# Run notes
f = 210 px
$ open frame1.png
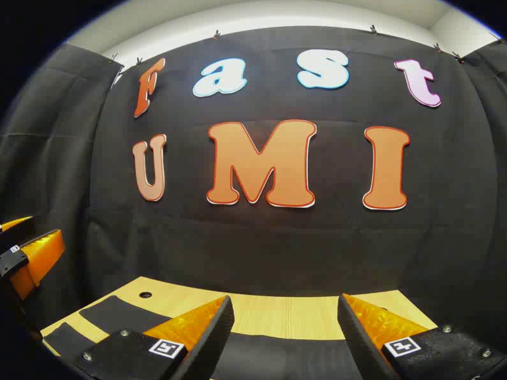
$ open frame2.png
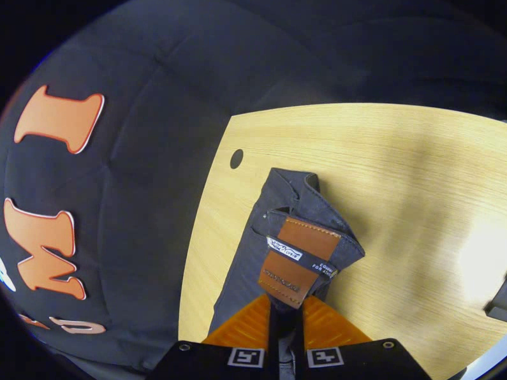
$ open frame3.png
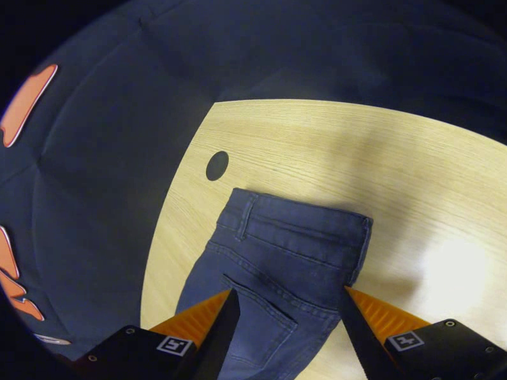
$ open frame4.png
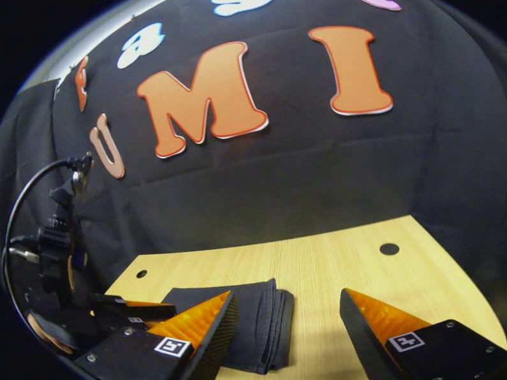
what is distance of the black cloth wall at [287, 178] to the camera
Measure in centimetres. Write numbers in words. Fifty-five centimetres.
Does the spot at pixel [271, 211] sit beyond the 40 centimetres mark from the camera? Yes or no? Yes.
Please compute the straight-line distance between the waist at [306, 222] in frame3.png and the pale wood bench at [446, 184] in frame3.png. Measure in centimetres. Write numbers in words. Sixteen centimetres.
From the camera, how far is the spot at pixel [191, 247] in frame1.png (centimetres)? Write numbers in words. Seventy-six centimetres.
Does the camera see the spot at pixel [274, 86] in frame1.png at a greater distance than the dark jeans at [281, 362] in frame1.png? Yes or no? Yes.
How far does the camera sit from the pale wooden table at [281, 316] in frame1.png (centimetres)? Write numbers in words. Fifty-four centimetres.
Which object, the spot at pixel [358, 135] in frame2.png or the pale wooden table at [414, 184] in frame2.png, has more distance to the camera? The spot at pixel [358, 135] in frame2.png.
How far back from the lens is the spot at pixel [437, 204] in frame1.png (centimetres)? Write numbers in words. Fifty-eight centimetres.
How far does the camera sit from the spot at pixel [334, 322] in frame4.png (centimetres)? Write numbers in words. Thirty-one centimetres.
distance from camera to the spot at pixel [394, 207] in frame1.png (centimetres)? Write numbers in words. Sixty-two centimetres.
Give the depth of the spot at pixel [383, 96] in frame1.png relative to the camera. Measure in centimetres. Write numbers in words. Fifty-eight centimetres.
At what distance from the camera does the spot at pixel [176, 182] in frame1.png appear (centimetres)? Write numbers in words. Seventy-five centimetres.
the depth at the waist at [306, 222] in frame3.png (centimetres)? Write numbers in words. Twenty centimetres.
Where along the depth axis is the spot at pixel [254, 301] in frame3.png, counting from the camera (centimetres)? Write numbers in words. Twenty centimetres.
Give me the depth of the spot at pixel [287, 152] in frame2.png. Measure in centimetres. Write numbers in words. Forty centimetres.
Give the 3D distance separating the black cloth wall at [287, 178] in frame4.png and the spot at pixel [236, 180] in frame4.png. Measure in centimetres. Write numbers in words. Fifteen centimetres.
